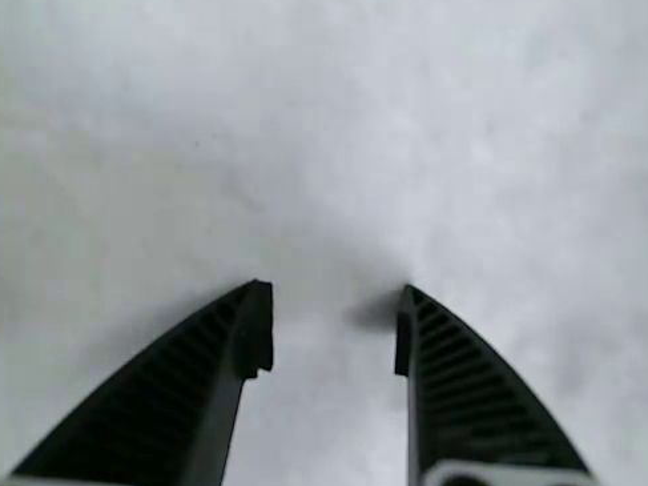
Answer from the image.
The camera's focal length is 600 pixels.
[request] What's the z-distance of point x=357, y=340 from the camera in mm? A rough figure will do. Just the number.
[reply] 145
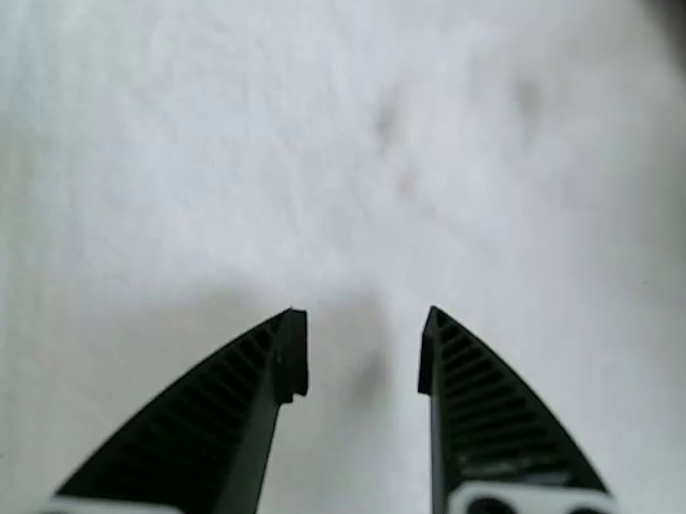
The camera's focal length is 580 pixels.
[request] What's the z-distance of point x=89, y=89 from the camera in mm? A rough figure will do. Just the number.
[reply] 157
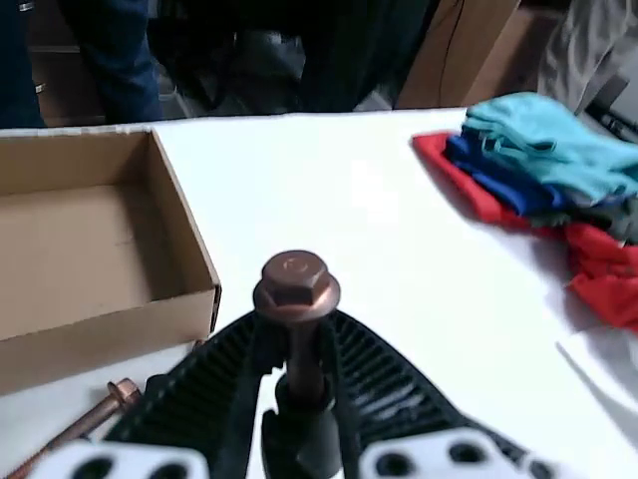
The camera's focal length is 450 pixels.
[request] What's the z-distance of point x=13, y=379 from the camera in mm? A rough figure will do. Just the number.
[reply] 238
